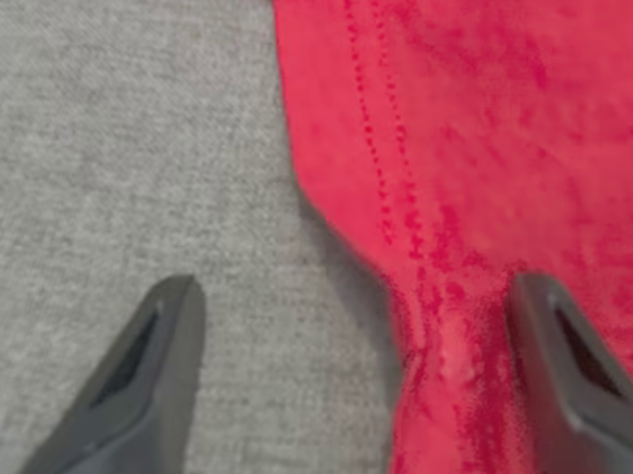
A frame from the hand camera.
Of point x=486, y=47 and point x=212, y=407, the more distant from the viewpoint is point x=486, y=47.
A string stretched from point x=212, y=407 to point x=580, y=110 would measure 64 mm.
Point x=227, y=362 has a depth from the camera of 96 mm.
